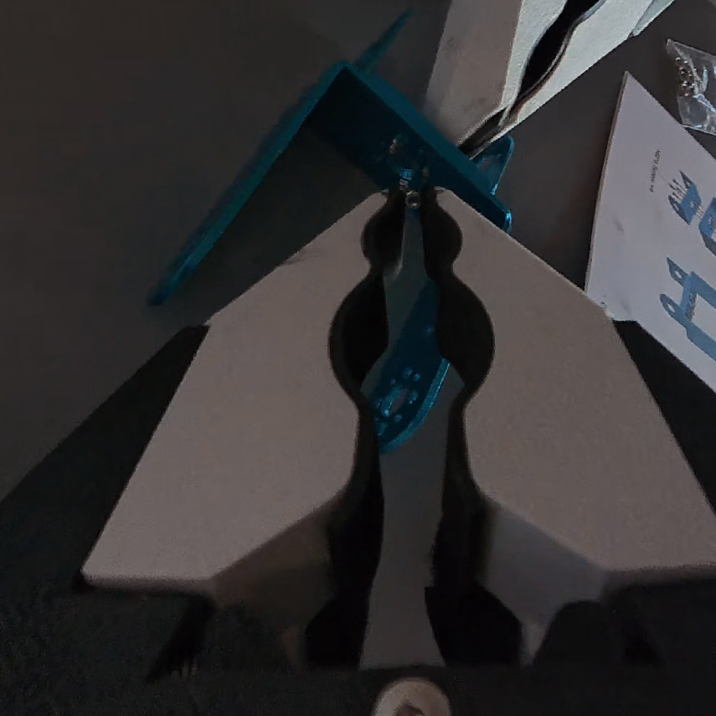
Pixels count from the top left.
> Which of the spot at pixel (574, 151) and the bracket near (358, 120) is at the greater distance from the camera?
spot at pixel (574, 151)
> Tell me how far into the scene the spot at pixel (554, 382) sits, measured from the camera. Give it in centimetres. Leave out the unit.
8.5
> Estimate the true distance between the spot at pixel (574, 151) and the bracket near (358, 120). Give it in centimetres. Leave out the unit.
9.5
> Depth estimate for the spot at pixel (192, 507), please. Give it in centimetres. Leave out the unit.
7.6
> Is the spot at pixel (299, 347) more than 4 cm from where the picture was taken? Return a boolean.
true
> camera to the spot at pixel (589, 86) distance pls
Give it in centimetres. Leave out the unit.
22.1
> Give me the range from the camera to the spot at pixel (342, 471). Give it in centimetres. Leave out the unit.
7.8
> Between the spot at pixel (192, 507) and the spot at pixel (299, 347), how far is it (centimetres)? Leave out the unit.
2.6
